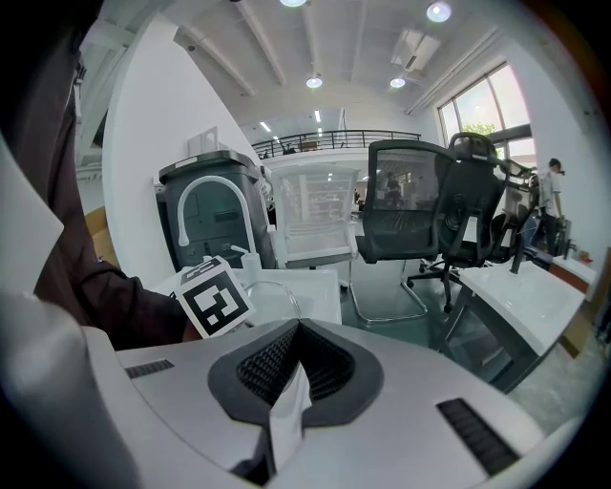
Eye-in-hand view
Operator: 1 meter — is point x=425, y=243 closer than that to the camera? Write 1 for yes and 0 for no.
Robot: 1
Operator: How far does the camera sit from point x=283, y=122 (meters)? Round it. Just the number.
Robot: 4.31
